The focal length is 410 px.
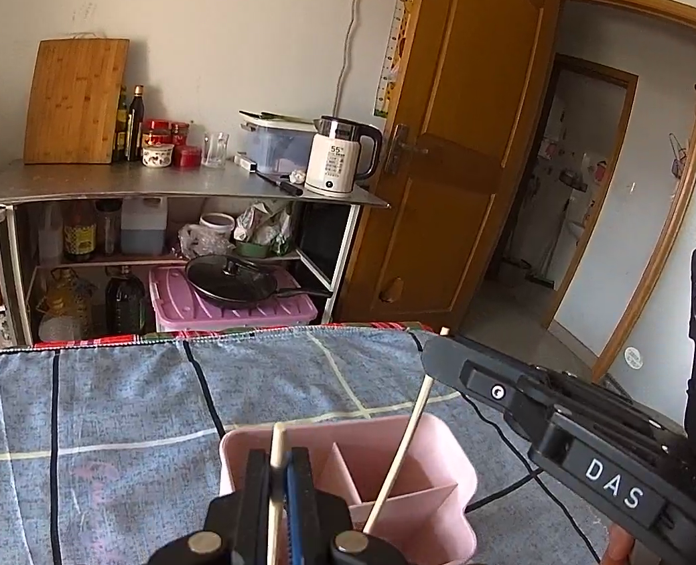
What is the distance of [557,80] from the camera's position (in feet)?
9.083

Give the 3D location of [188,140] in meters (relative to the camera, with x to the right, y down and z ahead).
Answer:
(-0.535, -0.523, 1.325)

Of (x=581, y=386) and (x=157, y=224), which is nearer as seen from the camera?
(x=581, y=386)

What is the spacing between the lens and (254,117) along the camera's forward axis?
1239 mm

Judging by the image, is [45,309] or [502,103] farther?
[502,103]

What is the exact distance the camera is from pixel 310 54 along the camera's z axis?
1.404m

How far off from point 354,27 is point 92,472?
5.524 ft

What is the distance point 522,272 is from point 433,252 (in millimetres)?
2182

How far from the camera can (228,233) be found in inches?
56.43

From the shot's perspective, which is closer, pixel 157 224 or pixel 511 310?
pixel 157 224

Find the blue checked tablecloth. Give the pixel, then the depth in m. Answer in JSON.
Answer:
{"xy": [47, 477], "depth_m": 0.246}

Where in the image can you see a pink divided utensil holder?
(403, 484)

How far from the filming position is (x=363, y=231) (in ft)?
4.857

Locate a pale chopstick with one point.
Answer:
(274,510)

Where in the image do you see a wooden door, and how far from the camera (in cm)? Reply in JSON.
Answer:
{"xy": [449, 163], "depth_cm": 151.9}

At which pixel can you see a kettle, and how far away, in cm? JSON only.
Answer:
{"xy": [338, 156], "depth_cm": 117.2}

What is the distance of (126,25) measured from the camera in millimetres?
1025

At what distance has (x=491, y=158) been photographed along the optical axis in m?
1.621

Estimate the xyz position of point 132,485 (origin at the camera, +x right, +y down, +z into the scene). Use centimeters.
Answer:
(-17.4, 16.3, 27.3)

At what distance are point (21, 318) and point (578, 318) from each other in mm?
3090

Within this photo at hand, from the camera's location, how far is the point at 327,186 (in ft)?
3.963

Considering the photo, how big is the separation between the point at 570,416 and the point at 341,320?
5.075ft
